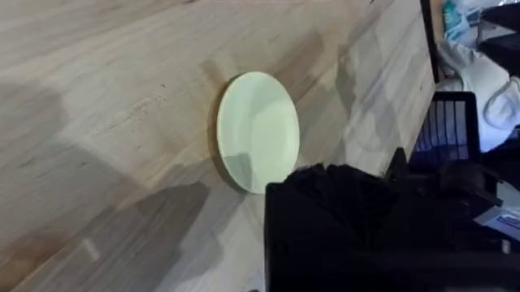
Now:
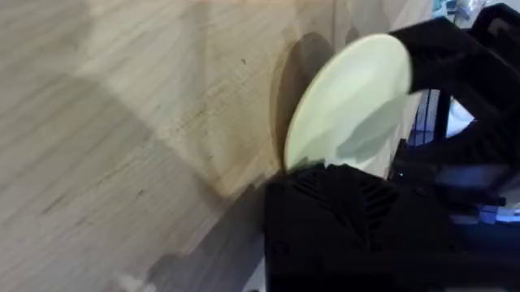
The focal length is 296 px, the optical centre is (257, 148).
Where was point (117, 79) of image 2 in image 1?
[64, 99]
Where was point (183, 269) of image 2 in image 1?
[120, 219]
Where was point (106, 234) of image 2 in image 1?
[60, 185]
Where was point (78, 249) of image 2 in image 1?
[42, 190]
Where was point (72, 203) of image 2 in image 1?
[38, 164]
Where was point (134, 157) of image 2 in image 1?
[77, 142]
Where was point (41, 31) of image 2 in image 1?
[20, 77]
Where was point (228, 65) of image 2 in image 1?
[149, 88]
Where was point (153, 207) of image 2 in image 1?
[93, 173]
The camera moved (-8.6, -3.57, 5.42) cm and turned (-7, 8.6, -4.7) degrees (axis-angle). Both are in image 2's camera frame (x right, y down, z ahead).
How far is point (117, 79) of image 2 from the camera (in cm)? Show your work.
Same point in image 1: (64, 99)
Lens distortion: small
Corrected for the turn = (64, 99) rotated by (7, -8.6, 4.7) degrees = (-8, 32)
Disparity in x = -8 - 117 = -125 px
Pixels from centre = -8 - 257 = -265 px
Depth = (focal length * move right - pixels from centre * move ahead) / disparity = (296 * (-8.6) - (-265) * 5.42) / (-125) = (-2545.6 - (-1436.3)) / (-125) = -1109.3 / (-125) = 8.9 cm
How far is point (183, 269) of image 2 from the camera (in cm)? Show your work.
Same point in image 1: (120, 219)
Lens distortion: small
Corrected for the turn = (120, 219) rotated by (7, -8.6, 4.7) degrees = (61, 172)
Disparity in x = 61 - 183 = -122 px
Pixels from centre = 61 - 257 = -196 px
Depth = (focal length * move right - pixels from centre * move ahead) / disparity = (296 * (-8.6) - (-196) * 5.42) / (-122) = (-2545.6 - (-1062.32)) / (-122) = -1483.28 / (-122) = 12.2 cm
